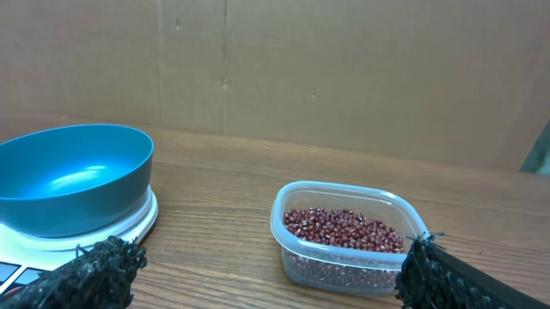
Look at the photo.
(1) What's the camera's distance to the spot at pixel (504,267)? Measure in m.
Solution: 0.335 m
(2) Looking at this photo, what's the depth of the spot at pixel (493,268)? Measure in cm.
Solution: 33.2 cm
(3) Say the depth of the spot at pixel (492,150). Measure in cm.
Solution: 57.9 cm
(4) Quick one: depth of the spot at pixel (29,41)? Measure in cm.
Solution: 60.4 cm
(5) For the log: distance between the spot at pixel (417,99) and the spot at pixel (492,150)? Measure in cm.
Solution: 20.2 cm
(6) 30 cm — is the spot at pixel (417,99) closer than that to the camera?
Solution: no
